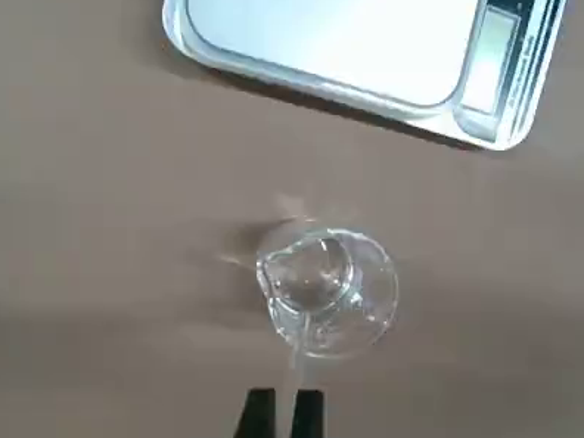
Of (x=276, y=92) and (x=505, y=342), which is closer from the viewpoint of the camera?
(x=276, y=92)

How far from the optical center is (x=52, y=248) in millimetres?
295

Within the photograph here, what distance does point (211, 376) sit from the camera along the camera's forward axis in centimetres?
31.6

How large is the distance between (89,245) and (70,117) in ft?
0.21

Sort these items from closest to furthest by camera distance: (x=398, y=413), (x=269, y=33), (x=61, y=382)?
1. (x=269, y=33)
2. (x=61, y=382)
3. (x=398, y=413)

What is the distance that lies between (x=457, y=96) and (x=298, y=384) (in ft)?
0.59

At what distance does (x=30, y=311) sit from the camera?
0.30 m

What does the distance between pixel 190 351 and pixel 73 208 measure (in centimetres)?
9.7

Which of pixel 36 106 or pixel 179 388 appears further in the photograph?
pixel 179 388

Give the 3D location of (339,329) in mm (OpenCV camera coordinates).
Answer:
(27, 62, 319)

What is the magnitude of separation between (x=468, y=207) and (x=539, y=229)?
0.05m

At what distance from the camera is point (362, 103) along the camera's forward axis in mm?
286

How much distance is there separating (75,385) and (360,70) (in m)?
0.22

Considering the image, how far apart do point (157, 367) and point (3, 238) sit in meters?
0.10

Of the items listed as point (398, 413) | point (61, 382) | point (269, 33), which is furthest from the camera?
point (398, 413)

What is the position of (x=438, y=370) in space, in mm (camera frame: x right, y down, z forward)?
(89, 92, 341)

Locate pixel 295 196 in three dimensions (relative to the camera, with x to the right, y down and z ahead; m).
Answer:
(0.002, -0.012, 0.314)

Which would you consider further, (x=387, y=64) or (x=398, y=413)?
(x=398, y=413)

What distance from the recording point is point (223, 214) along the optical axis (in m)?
0.31

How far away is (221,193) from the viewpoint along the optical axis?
12.09 inches

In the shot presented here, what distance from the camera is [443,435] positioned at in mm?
346

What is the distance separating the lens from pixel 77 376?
11.95 inches

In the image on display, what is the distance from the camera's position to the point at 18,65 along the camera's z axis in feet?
0.93
